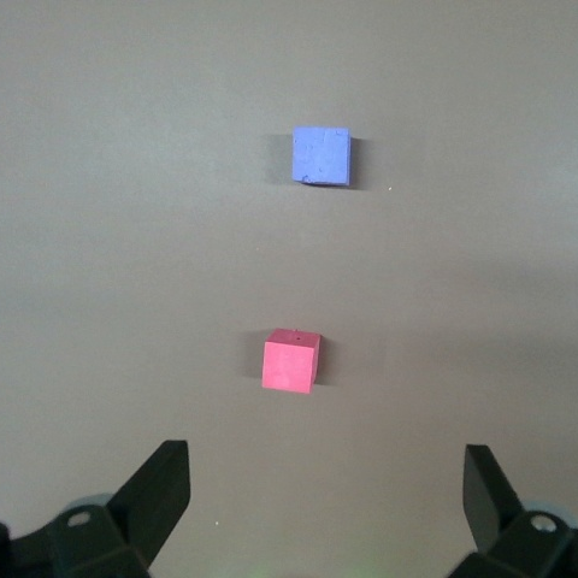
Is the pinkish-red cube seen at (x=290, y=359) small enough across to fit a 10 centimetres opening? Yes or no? Yes
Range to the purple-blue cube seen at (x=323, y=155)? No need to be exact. The camera is 52 centimetres from the purple-blue cube seen at (x=323, y=155).
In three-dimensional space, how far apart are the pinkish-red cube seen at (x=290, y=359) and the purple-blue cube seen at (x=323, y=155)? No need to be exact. ~24 centimetres
